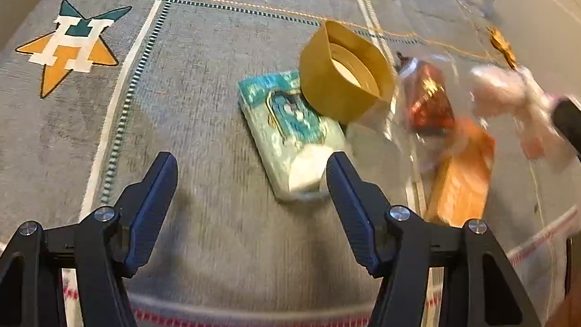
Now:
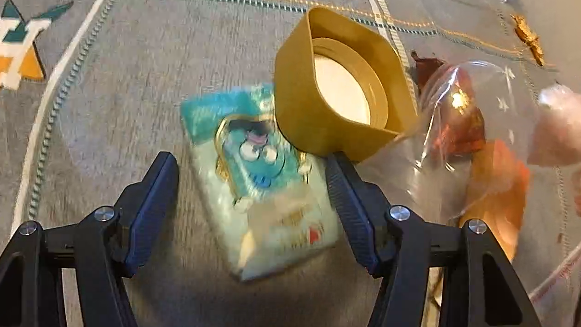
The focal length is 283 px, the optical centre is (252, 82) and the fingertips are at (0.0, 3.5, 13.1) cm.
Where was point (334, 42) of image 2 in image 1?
[339, 47]
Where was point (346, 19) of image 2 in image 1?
[348, 30]
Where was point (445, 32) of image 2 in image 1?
[425, 41]
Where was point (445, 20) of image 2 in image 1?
[427, 33]
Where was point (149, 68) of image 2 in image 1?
[205, 59]
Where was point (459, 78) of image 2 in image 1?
[429, 69]
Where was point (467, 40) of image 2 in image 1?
[444, 48]
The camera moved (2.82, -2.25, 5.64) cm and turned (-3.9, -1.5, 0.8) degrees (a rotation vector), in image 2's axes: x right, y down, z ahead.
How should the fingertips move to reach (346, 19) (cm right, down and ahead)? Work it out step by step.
Same point in image 1: (348, 30)
Lens distortion: too large to triangulate
Depth by eye ≈ 13.9 cm
Right of the camera ≈ 4.9 cm
Down from the camera ≈ -3.3 cm
Offset = (right, down, depth) − fingertips = (4.9, -3.3, 13.9) − (0.0, 3.5, 13.1) = (4.9, -6.8, 0.8) cm
Would closing now pinch that exact spot? no
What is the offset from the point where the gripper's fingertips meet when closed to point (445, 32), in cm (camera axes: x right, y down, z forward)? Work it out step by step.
Same point in image 1: (425, 41)
Lens distortion: noticeable, but triangulation still works here
Without the rotation = (425, 41) rotated by (3.9, 1.5, -0.8) degrees = (437, 18)
Shift in y = 18 − 32 = -14 px
Pixels from centre = 18 − 82 = -64 px
Depth = (focal length × move down − pixels from centre × move ahead) / shift = (283 × (-2.25) − (-64) × 5.64) / (-14) = (-636.75 − (-360.96)) / (-14) = -275.79 / (-14) = 19.7 cm
Right of the camera ≈ 16.5 cm
Down from the camera ≈ -4.3 cm
Offset = (right, down, depth) − fingertips = (16.5, -4.3, 19.7) − (0.0, 3.5, 13.1) = (16.5, -7.8, 6.6) cm
Would closing now pinch that exact spot? no
